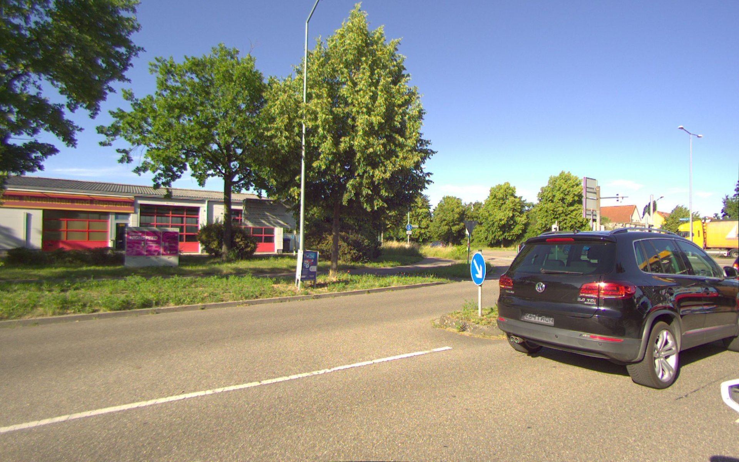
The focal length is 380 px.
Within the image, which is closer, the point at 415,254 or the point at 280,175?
the point at 280,175

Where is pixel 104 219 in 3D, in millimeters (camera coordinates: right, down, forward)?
(-18431, -924, 26054)

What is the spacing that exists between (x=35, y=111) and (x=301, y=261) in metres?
7.16

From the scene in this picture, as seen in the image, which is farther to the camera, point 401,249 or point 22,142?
point 401,249

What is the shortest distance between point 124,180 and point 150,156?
21.7 metres

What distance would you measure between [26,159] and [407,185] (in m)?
15.7

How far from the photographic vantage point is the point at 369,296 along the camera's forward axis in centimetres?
1071

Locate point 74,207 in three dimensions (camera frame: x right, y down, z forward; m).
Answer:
(-19.80, -1.66, 25.20)

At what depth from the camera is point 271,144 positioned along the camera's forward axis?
1165 centimetres

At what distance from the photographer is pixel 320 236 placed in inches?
874

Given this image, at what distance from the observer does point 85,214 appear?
25.5 meters

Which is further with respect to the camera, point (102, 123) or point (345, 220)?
point (345, 220)

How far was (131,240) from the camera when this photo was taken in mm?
15900

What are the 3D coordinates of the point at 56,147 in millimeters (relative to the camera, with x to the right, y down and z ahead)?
(-13396, -3519, 16041)

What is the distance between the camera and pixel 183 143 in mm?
17467

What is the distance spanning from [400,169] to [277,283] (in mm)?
5476

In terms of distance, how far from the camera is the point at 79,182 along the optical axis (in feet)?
91.2

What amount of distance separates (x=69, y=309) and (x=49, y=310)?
12.8 inches

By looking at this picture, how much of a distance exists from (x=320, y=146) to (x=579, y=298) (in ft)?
30.8

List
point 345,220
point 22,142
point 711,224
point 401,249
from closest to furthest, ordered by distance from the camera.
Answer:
point 22,142, point 345,220, point 401,249, point 711,224

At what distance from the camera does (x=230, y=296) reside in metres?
9.83

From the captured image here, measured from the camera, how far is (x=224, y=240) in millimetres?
19315

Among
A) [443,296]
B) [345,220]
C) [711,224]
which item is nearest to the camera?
[443,296]
